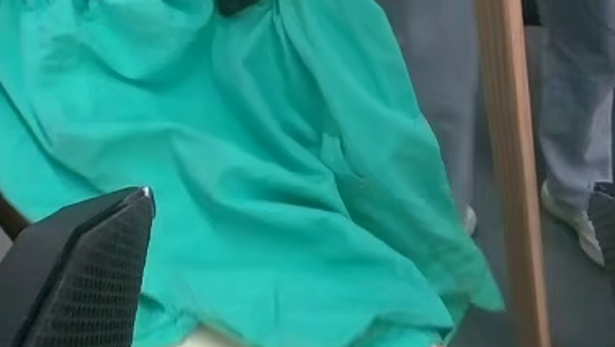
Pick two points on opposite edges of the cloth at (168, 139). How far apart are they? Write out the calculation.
True size ≈ 22.4 cm
Edge pixels: (14, 202), (397, 46)
Size in the image = √((397 − 14)² + (202 − 46)²) = 414 px
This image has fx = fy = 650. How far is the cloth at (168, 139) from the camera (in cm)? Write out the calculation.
Depth = focal length × true size ÷ size in the image = 650 × 22.4 ÷ 414 = 35.2 cm
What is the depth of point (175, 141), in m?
0.351
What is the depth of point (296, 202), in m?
0.350
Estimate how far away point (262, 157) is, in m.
0.357
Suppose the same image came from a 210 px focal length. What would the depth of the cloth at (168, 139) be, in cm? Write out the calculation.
Depth = focal length × true size ÷ size in the image = 210 × 22.4 ÷ 414 = 11.4 cm
